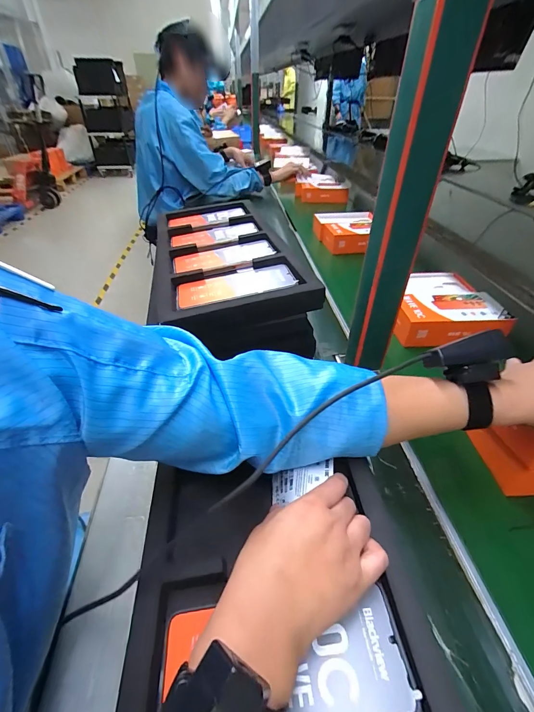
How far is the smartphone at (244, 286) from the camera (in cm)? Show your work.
Edge pixels: (176, 297), (292, 273)
Physical size across the line of sight ≈ 17.8 cm
Size in pixels = √((292 − 176)² + (297 − 273)²) = 118 px
Focal length ≈ 330 px
Depth = focal length × physical size ÷ size in pixels = 330 × 17.8 ÷ 118 = 49.8 cm
